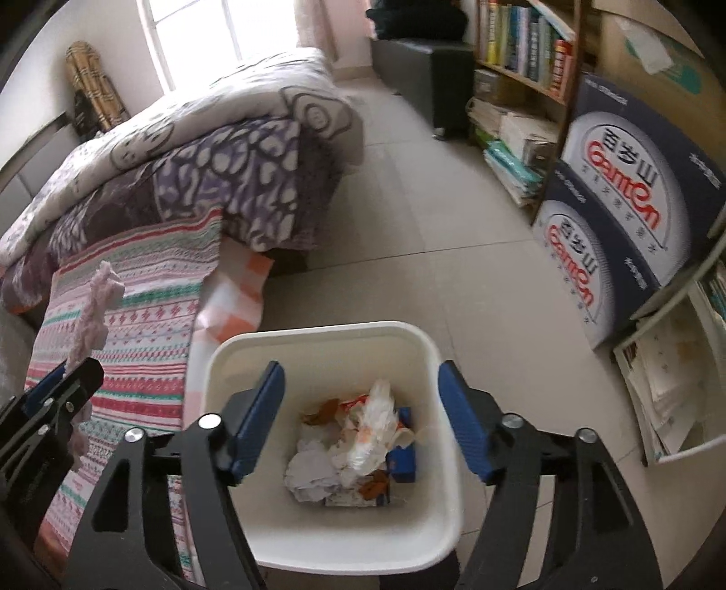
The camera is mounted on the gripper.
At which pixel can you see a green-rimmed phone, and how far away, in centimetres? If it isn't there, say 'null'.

null

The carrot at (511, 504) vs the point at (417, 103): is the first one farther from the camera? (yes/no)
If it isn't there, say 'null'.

null

Of the point at (234, 432) and the point at (306, 466), which has the smaller depth?

point at (234, 432)

Estimate the distance that separates the point at (600, 257) and the point at (234, 119). [centimetres] No need to be exact. Leave out the unit.

73

Where in the image do you see a white bin, and how far from the camera (in centimetres)? If it isn't there, say 'null'.

(318, 337), 26 centimetres

